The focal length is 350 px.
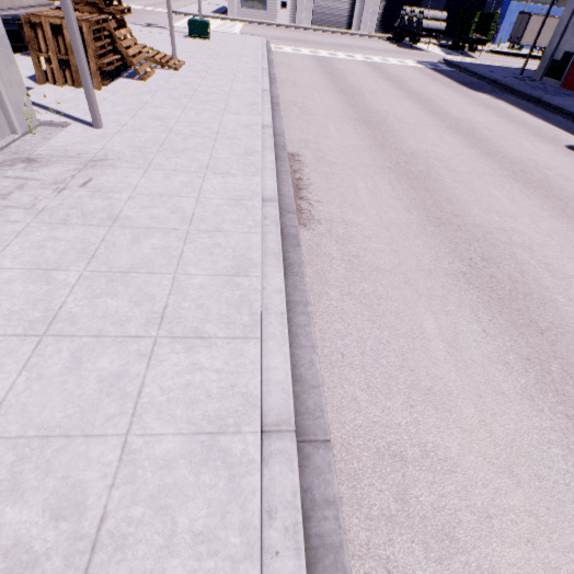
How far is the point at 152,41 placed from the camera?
23.0m

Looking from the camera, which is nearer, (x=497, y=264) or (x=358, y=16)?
(x=497, y=264)

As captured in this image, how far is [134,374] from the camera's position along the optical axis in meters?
3.77

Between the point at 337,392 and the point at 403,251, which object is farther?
the point at 403,251

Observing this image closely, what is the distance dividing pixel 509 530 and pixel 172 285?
4.72 metres

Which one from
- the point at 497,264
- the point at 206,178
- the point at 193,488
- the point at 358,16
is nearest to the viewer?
the point at 193,488

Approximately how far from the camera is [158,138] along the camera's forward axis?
31.3ft

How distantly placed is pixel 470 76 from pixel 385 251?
89.8 feet

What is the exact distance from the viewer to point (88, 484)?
288cm

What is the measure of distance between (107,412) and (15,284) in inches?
102

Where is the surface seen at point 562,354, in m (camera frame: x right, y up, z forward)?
(3.96, -0.98, 4.85)

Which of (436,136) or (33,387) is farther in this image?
(436,136)

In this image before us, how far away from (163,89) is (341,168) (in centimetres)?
824

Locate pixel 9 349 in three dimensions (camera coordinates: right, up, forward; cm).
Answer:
(-304, -71, 391)

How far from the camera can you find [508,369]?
4.55 m

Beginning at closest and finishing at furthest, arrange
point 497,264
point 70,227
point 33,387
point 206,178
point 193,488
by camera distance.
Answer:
point 193,488
point 33,387
point 70,227
point 497,264
point 206,178

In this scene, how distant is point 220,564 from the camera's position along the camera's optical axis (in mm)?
2497

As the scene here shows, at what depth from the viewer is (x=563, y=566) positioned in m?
2.82

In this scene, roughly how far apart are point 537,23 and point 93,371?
183ft

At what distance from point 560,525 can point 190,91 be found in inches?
615

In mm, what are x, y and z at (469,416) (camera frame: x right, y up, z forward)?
(2140, -1528, 3938)

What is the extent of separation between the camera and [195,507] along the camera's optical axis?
2789 mm

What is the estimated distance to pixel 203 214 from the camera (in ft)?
21.7
